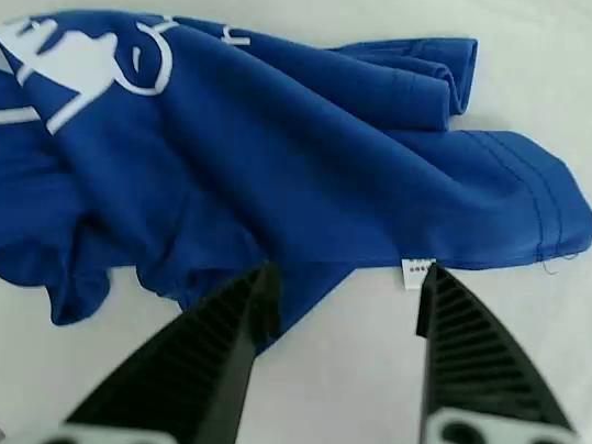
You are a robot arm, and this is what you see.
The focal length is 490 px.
Would you say point 53,334 lies more than 7 inches from where the camera is?
1: No
2: Yes

2

For this image, is point 498,140 less than 16 inches away from the camera?
1: No
2: Yes

2

Kindly provide the distance between point 274,13 and point 211,328.
1: 1.5 inches
2: 3.2 inches
3: 6.8 inches

3

Which object lies further away from the lens, point 274,13 or point 211,328?
1: point 211,328
2: point 274,13

2

How far back from the lens is point 438,6?
1: 8.1 inches
2: 13.9 inches
3: 24.0 inches
4: 4.7 inches

1

Is point 515,357 more in the foreground than point 496,102?
1: No
2: Yes

2

how far is point 515,357 from point 438,6 in real life
1: 11.3 inches
2: 6.4 inches
3: 20.1 inches
4: 35.7 inches

2

